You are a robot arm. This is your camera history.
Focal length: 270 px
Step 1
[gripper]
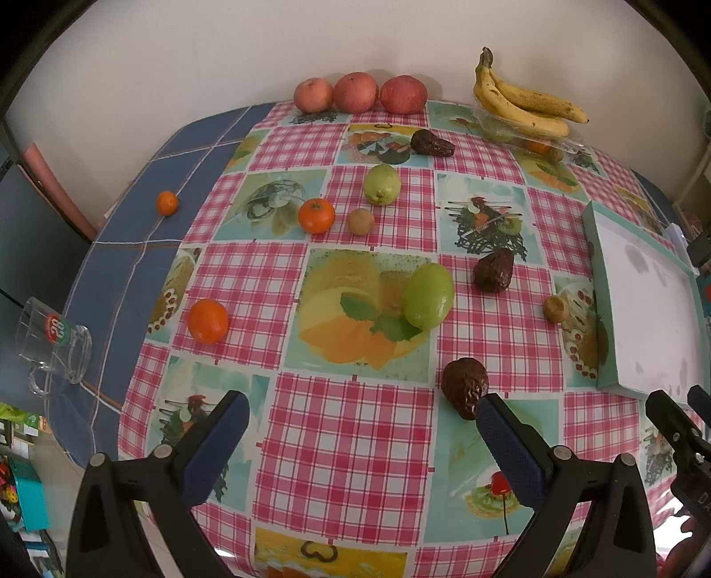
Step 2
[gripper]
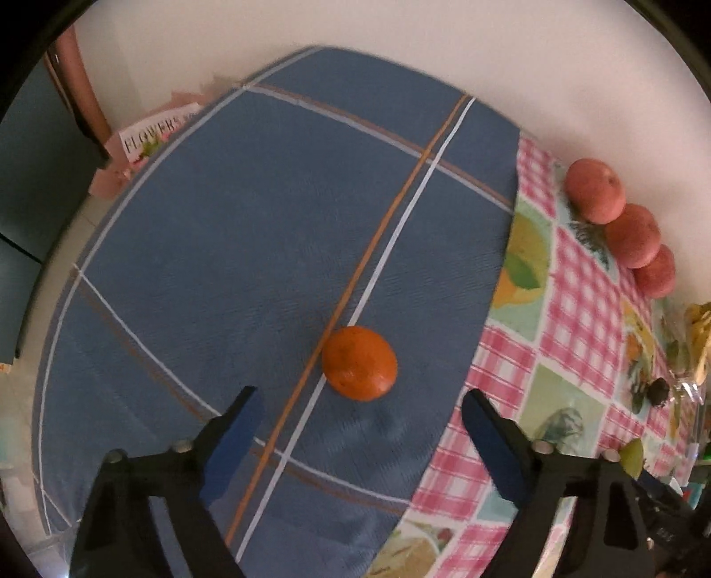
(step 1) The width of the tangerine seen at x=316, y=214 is four centimetres.
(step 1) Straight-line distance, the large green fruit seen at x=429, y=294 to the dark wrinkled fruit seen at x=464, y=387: seven centimetres.
